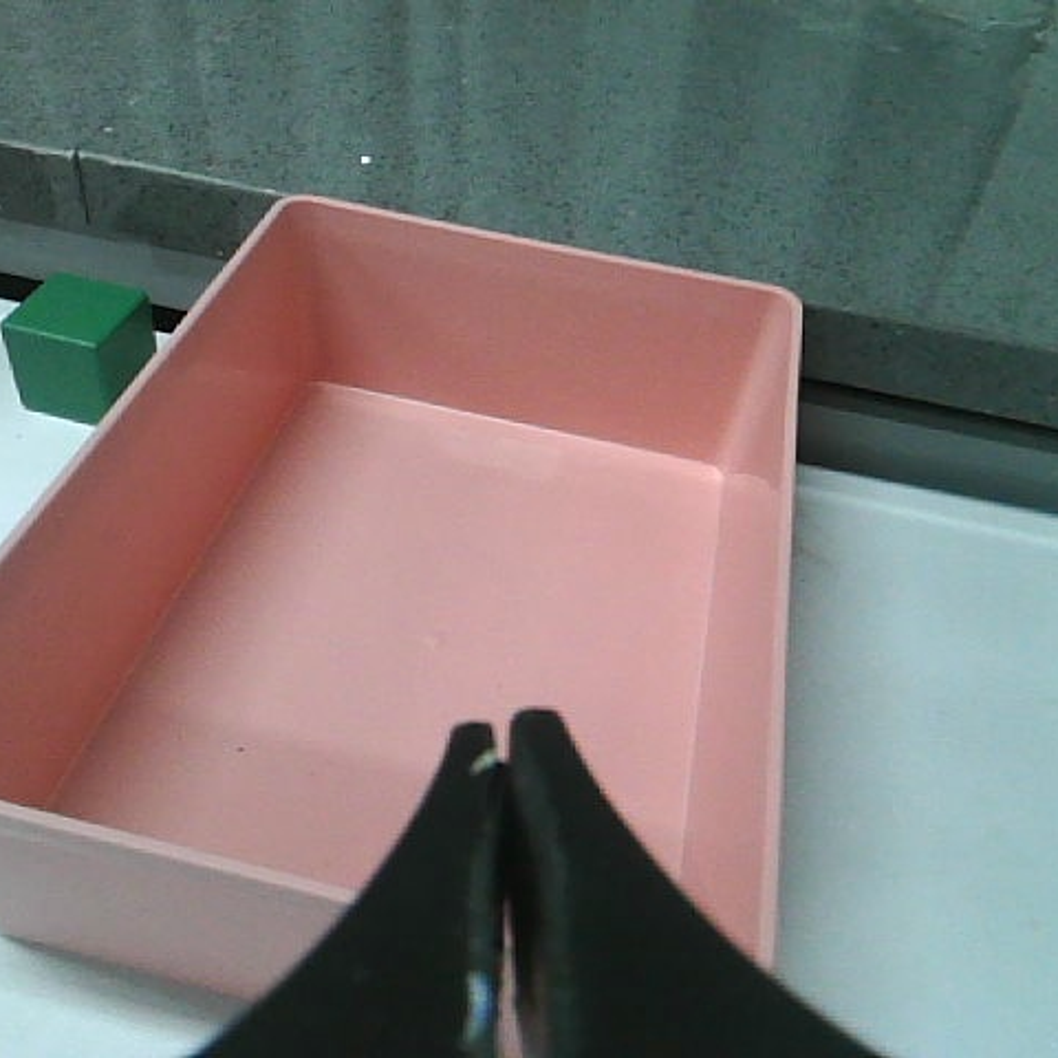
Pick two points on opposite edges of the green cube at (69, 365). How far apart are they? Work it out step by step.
Physical size ≈ 6.7 cm
Edge pixels: (57, 415), (91, 281)
Size in pixels = sqrt((91 - 57)^2 + (415 - 281)^2) = 138 px
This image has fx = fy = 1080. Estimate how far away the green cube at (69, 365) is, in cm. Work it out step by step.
Distance = focal length * physical size / size in pixels = 1080 * 6.7 / 138 = 52.4 cm
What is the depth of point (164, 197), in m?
0.53
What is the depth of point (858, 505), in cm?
54.1
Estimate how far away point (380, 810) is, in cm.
38.6
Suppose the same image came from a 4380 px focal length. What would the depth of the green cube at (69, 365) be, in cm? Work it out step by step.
Distance = focal length * physical size / size in pixels = 4380 * 6.7 / 138 = 212.7 cm
